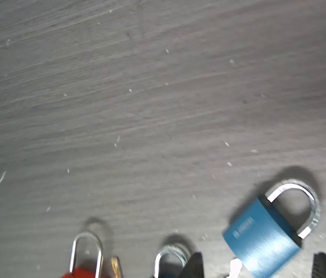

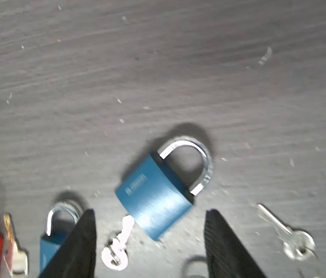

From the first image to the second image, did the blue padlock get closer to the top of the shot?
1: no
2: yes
2
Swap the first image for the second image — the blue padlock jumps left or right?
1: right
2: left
2
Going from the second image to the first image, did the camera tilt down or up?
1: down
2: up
2
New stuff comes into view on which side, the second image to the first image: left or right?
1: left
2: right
1
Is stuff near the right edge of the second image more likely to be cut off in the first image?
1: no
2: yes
2
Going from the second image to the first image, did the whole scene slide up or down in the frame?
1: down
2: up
1
